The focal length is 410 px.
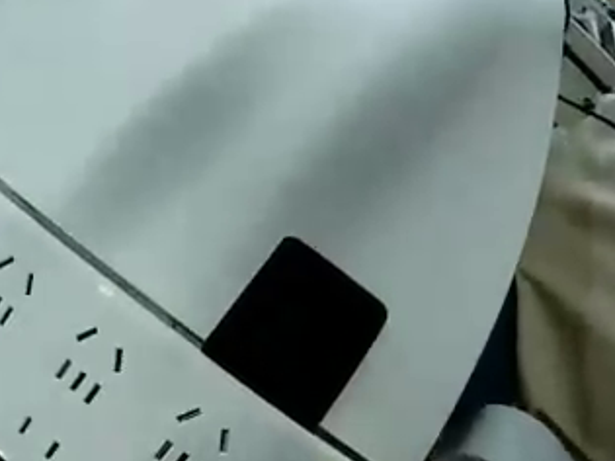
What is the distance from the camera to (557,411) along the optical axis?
26.9 centimetres

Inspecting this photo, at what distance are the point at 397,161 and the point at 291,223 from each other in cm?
6.3

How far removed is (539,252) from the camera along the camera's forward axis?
34.5 cm

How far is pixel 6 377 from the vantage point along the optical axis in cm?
10.0

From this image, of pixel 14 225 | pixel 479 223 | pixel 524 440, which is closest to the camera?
pixel 14 225

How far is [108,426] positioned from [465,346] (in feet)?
0.463

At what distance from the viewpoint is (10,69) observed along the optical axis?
0.160 m

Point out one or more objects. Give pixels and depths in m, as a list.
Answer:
- white power strip (73, 358): 0.108 m
- black bracket (297, 331): 0.142 m
- white table (307, 59): 0.199 m

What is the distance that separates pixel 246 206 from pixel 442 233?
0.284 feet

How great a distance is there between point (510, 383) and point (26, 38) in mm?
437

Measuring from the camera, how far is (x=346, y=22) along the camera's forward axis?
0.222 m

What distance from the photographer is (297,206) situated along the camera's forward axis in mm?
163

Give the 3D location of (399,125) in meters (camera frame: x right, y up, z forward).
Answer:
(0.046, 0.052, 0.196)

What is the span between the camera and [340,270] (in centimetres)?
15.5

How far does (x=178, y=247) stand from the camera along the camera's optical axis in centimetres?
14.4

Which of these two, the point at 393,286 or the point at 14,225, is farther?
the point at 393,286

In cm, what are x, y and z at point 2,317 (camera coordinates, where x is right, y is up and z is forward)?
(-10.1, -2.5, 10.6)
